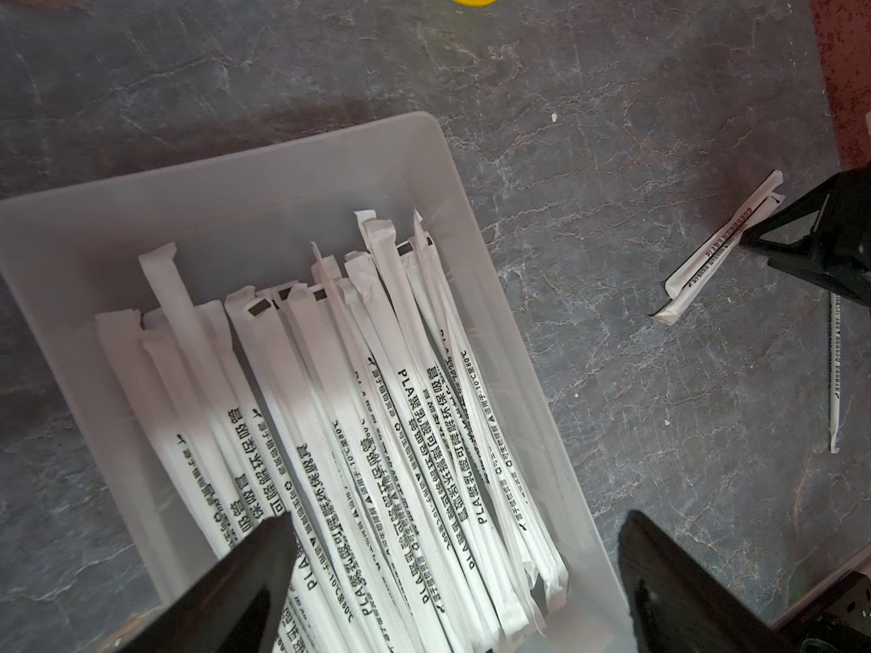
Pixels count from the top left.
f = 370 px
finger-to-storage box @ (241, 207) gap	18.3 centimetres
